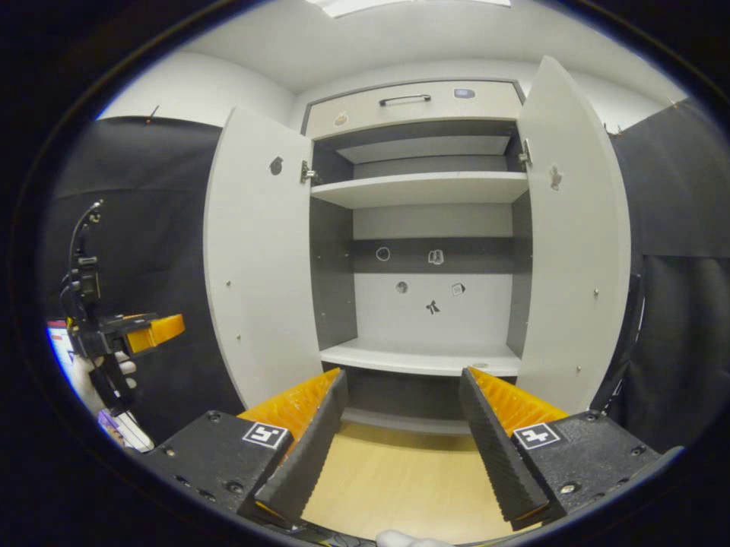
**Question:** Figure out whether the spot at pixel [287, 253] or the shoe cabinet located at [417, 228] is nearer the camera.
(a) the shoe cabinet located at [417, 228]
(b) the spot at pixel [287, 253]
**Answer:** (b)

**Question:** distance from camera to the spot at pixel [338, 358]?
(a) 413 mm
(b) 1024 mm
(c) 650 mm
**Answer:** (c)

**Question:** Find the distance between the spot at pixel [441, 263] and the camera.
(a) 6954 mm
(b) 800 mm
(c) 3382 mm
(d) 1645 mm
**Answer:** (b)

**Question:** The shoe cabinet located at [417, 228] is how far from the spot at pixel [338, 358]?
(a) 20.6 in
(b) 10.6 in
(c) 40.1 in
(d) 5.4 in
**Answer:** (a)

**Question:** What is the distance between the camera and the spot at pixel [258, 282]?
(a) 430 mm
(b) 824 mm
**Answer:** (a)

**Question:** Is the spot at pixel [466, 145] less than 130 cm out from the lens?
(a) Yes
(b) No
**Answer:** (a)

